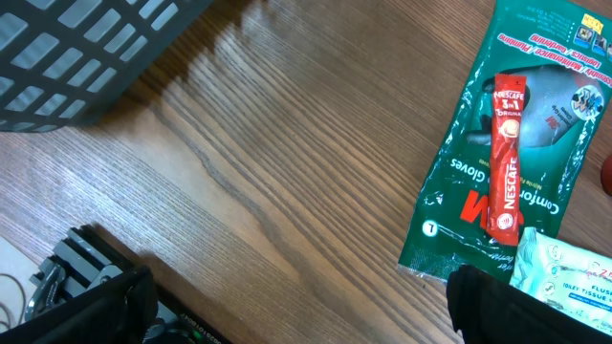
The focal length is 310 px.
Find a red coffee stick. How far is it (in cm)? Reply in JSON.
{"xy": [509, 95], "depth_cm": 28.2}
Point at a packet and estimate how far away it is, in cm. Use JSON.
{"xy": [545, 43], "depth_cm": 28.6}
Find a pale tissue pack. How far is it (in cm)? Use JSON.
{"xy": [561, 273], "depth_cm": 26.5}
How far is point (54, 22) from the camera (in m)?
0.178
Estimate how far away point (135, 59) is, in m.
0.264
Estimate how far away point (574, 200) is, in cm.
29.9
